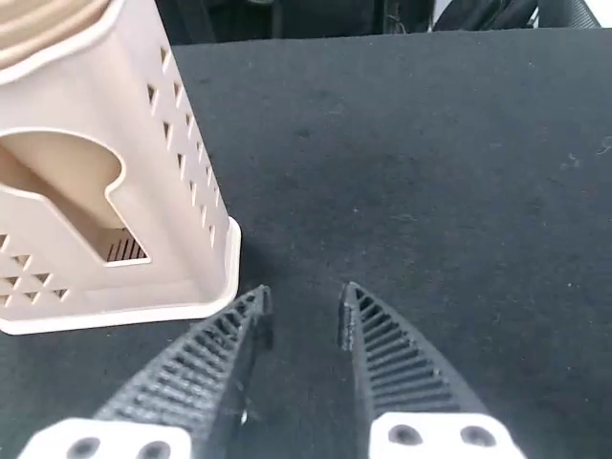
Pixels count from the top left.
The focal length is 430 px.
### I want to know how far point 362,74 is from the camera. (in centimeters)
Roughly 33.4 cm from the viewpoint.

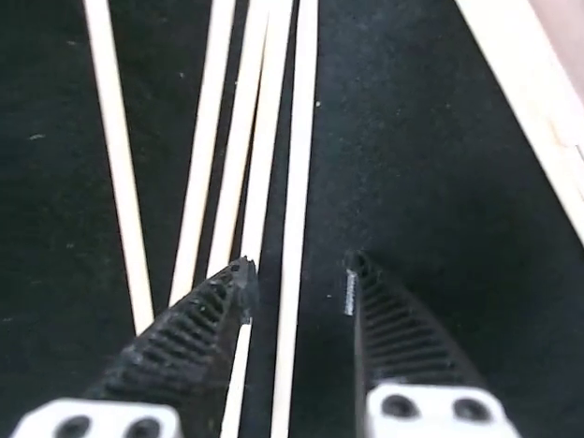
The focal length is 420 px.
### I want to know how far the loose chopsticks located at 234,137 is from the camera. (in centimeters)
Roughly 12.7 cm from the viewpoint.

